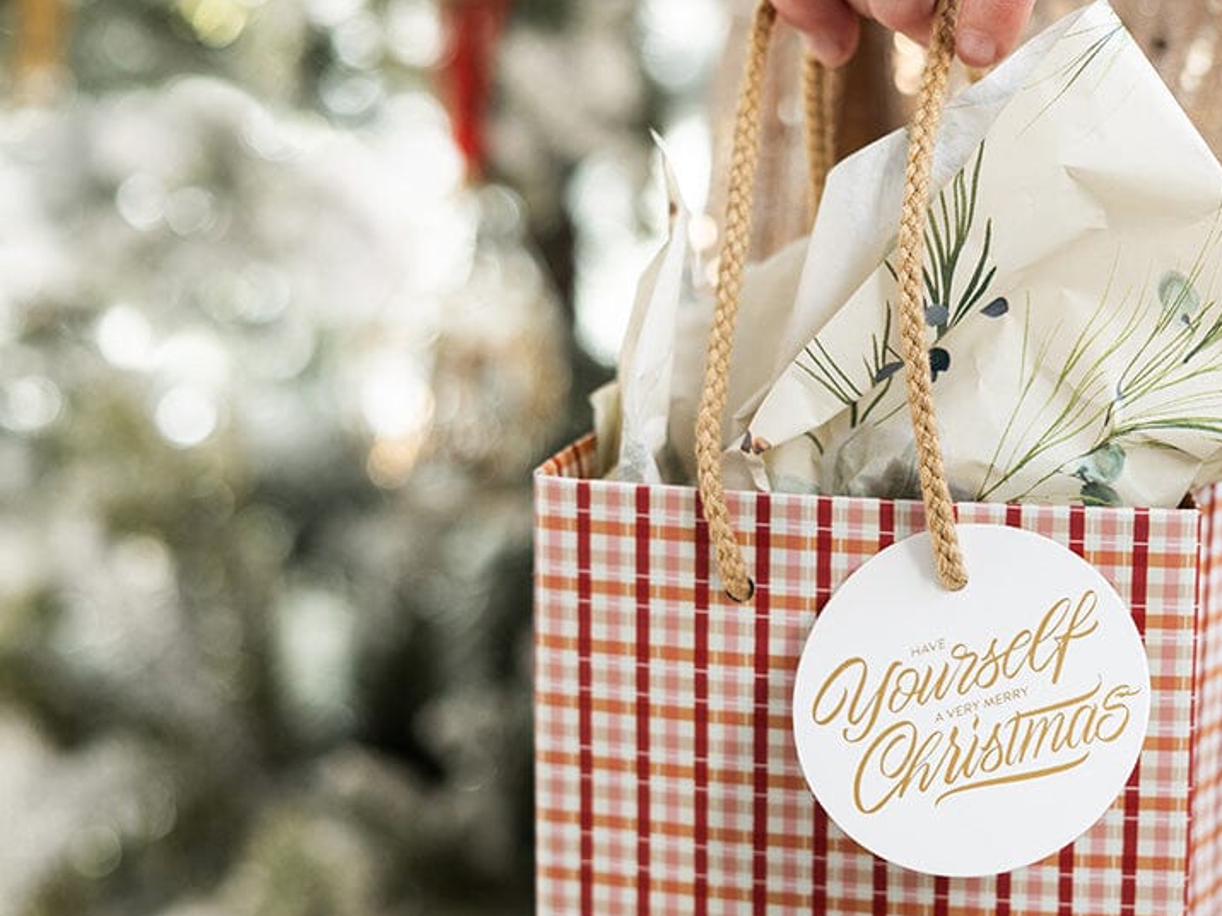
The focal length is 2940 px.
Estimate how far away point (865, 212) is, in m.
0.524
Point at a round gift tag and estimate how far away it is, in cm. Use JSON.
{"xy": [969, 703], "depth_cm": 49.7}
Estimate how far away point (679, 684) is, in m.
0.513
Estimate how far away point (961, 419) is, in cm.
50.9
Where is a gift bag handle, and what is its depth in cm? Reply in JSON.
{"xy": [903, 277], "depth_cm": 49.3}
